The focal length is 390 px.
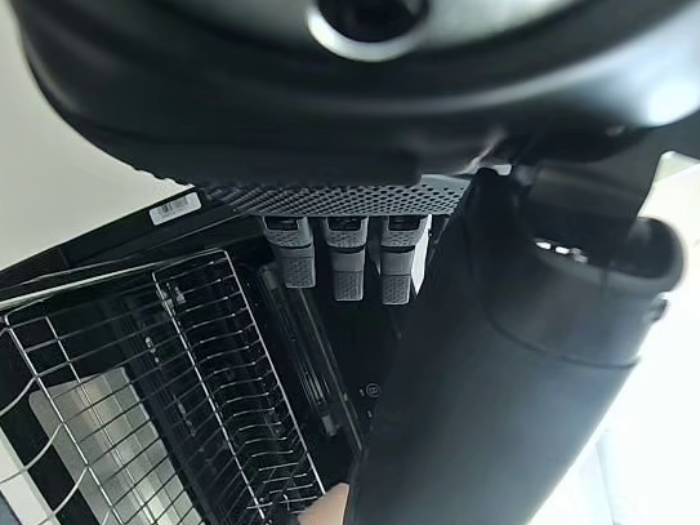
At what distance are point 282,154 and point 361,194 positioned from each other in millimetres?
33

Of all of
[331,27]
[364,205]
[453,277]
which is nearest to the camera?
[331,27]

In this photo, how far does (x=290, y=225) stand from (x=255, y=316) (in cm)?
33.8

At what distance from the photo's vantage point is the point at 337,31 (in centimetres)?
5.0

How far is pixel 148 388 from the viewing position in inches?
19.07

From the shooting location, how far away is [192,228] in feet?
1.390

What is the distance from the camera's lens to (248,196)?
9.9 centimetres

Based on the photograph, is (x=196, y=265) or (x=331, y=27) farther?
(x=196, y=265)

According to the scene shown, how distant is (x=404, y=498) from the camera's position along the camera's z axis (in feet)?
0.276

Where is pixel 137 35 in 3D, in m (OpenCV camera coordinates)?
(-0.026, -0.028, 0.052)

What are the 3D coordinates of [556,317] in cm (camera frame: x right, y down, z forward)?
(3.3, 0.9, 6.1)

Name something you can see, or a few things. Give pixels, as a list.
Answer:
- rack (168, 410)

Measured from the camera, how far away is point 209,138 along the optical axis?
0.208 ft

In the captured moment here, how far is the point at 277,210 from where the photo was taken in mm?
111

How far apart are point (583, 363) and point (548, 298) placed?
14 mm

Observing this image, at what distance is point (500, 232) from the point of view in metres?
0.063

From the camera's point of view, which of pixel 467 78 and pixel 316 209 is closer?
pixel 467 78

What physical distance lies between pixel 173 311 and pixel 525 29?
48.8 centimetres
